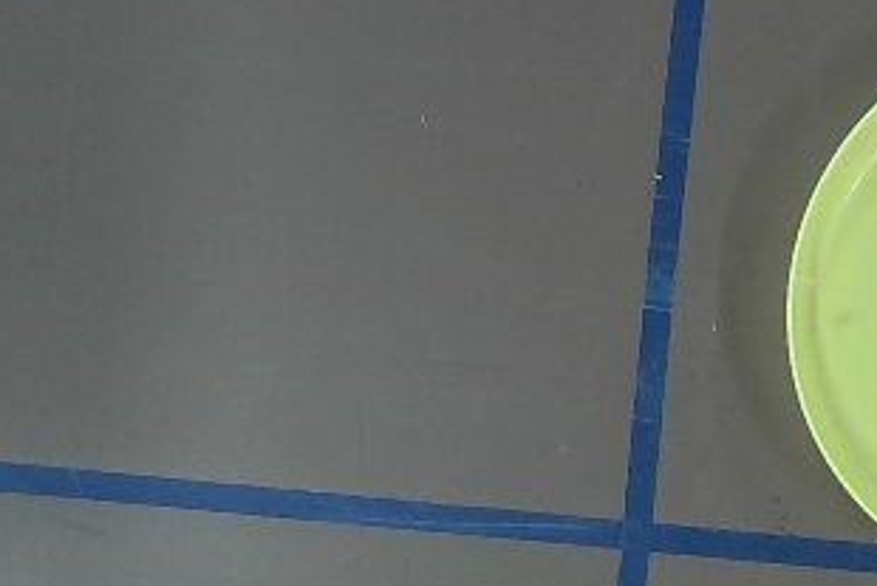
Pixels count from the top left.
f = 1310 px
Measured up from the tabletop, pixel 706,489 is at 0.0cm.
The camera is 43.8cm above the tabletop.
